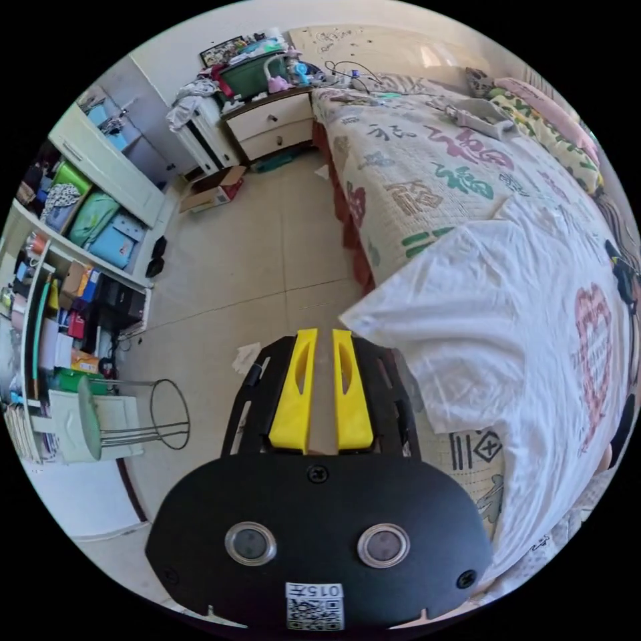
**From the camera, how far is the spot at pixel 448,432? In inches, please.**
It's roughly 6.4 inches from the lens.

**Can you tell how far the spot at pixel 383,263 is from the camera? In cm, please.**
That's 27.4 centimetres.

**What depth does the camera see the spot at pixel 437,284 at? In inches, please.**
It's 7.6 inches away.

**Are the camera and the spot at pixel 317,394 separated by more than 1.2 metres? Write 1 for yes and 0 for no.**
0

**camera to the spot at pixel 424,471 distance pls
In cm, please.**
Roughly 4.3 centimetres.

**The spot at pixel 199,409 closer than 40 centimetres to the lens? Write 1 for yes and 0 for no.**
0

